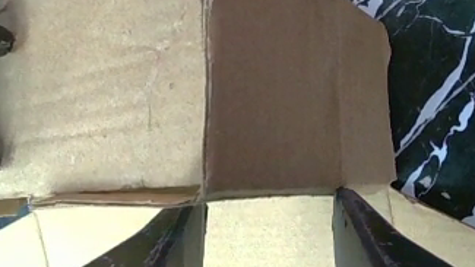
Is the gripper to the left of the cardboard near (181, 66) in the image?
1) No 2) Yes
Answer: 1
